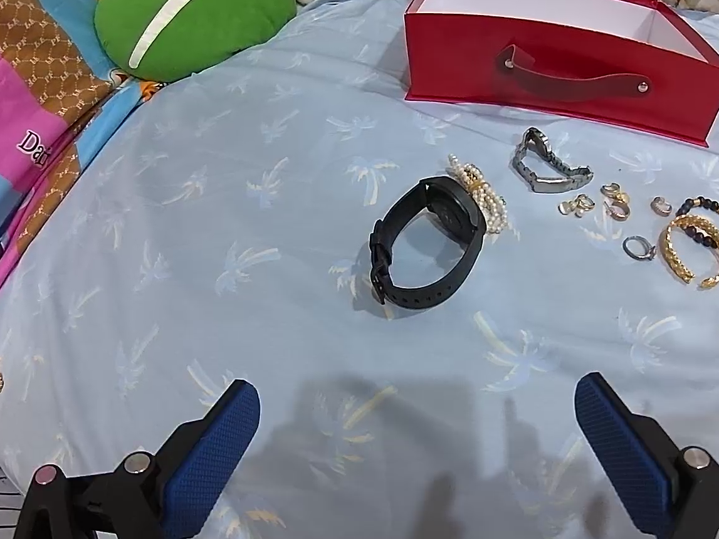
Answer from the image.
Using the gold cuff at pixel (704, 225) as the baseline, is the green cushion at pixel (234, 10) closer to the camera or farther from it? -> farther
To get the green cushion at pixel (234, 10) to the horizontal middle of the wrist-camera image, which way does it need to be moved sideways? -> right
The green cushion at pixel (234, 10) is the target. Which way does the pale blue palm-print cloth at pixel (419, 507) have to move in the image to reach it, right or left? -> left
